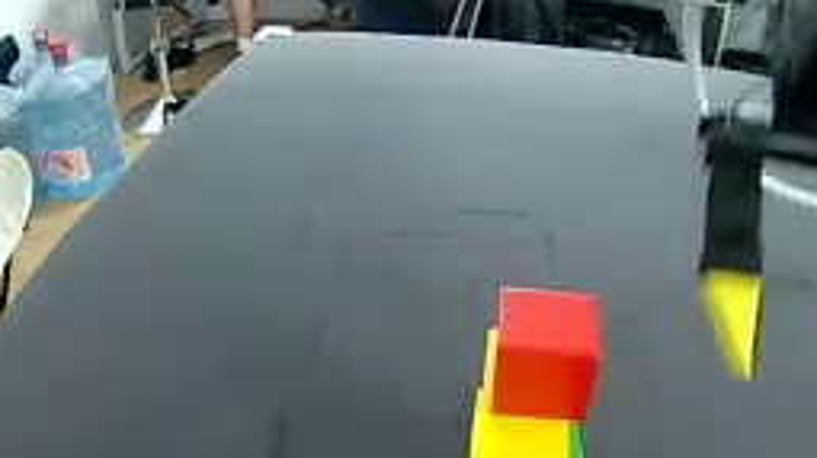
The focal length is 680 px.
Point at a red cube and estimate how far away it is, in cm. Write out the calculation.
Location: (546, 366)
Edge pixels: (543, 415), (554, 293)
Apparent size = √((554 − 543)² + (415 − 293)²) = 122 px
Physical size ≈ 3.8 cm
Distance = focal length × physical size / apparent size = 680 × 3.8 / 122 = 21.2 cm
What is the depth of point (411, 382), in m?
0.343
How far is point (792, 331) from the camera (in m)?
0.393
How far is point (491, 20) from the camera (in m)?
1.932
